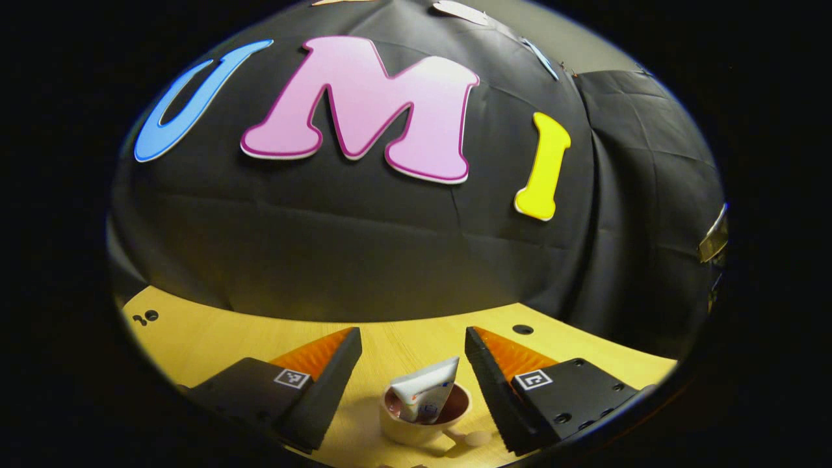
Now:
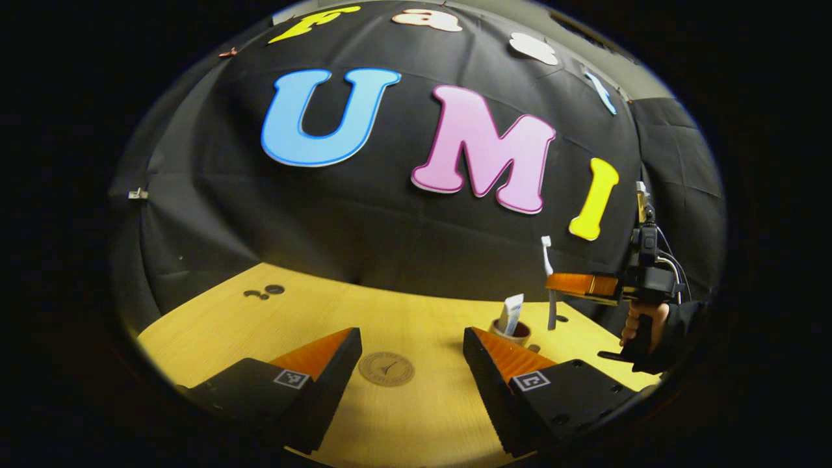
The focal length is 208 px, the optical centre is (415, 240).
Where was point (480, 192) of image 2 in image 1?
[353, 152]
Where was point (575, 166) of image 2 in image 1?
[513, 123]
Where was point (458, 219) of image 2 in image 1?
[320, 201]
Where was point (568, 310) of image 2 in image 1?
[528, 315]
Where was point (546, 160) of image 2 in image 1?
[467, 108]
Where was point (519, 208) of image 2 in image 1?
[429, 176]
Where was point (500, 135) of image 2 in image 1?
[391, 75]
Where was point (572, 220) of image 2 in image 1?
[518, 193]
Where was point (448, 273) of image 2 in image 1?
[327, 290]
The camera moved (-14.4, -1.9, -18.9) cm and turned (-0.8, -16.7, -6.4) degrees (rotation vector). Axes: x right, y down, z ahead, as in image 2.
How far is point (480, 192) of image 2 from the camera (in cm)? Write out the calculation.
Match in image 1: (353, 152)
Lens distortion: too large to triangulate
Depth ≈ 45.4 cm
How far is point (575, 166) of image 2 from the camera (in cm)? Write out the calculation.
Match in image 1: (513, 123)
Lens distortion: too large to triangulate
Depth ≈ 44.8 cm
